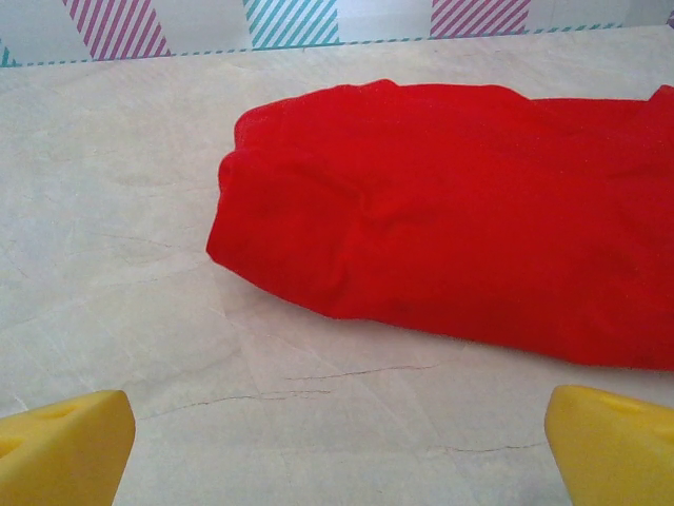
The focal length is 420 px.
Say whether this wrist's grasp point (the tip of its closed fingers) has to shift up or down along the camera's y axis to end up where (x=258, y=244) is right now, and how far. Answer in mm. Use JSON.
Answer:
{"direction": "up", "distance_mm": 39}

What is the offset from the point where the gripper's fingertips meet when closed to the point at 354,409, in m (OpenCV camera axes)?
(0.007, 0.027, 0.073)

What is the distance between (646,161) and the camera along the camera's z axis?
17.7cm

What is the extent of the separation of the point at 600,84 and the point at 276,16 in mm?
285

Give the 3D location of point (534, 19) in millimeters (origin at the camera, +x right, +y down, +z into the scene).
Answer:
(187, -217, 379)

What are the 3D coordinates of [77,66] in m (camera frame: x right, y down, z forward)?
(-0.249, -0.183, 0.400)

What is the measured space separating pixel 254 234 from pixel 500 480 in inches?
5.13

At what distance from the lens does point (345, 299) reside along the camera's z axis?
0.174 m

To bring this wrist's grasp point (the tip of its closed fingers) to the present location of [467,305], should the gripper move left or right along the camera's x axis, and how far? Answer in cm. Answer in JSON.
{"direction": "right", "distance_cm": 5.1}

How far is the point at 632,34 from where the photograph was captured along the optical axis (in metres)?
0.346

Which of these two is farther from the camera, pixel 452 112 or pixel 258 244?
pixel 452 112

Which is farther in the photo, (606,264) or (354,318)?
(354,318)

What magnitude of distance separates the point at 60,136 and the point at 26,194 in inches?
2.67

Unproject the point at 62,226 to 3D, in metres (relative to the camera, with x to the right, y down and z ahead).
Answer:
(-0.166, -0.017, 0.253)

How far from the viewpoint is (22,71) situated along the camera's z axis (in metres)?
0.405

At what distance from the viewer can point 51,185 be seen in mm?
281

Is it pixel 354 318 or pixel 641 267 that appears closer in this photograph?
pixel 641 267

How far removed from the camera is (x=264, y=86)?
1.121 feet

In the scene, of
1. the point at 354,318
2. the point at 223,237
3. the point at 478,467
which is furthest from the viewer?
the point at 354,318

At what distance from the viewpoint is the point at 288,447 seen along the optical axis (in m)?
0.159

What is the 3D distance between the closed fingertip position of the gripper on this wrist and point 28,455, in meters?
0.057

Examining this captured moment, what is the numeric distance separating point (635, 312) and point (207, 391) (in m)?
0.169

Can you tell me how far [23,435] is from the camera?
0.071m

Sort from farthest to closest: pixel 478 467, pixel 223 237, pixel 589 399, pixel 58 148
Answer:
pixel 58 148, pixel 223 237, pixel 478 467, pixel 589 399

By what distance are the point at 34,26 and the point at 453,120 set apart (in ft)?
1.462

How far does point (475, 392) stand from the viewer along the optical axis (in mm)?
166

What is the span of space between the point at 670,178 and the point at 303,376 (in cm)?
17.4
